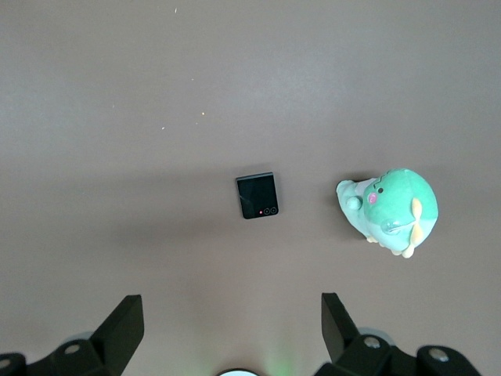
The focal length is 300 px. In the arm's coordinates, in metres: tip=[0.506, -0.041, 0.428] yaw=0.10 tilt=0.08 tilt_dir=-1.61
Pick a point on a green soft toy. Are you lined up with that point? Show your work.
Green soft toy: pixel (392, 207)
Spot straight below the gripper: (246, 177)
Gap right in the image ≈ 0.209 m
Gap up in the image ≈ -0.021 m
Image right, in the arm's axes = (cos(yaw), sin(yaw)) = (cos(0.10), sin(0.10)) = (0.995, 0.100)
Image up, in the arm's axes = (-sin(yaw), cos(yaw)) = (-0.100, 0.995)
Move = gap right × image right + gap up × image up = 0.209 × (0.995, 0.100) + (-0.021) × (-0.100, 0.995) = (0.210, 0.000) m
New position = tip + move = (0.506, -0.041) + (0.210, 0.000) = (0.716, -0.041) m
Length of the move = √(0.210² + 0.000²) = 0.210 m
Lined up (within 0.02 m)? 0.210 ≥ 0.02, so no
